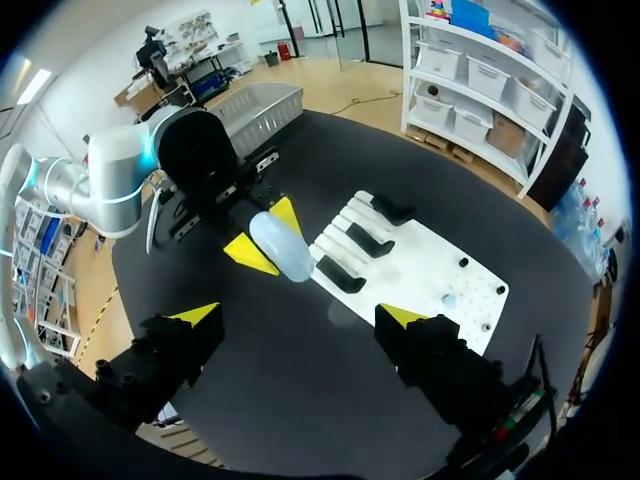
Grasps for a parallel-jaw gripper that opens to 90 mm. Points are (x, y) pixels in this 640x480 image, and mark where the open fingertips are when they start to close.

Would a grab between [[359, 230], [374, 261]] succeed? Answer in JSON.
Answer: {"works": false, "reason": "too_narrow"}

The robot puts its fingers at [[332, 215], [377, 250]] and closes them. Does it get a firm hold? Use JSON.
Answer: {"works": false, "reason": "finger_hits_object"}

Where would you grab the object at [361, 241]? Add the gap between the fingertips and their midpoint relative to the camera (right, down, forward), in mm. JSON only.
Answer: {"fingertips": [[358, 257], [376, 234]], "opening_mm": 42, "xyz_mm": [81, 16, 274]}

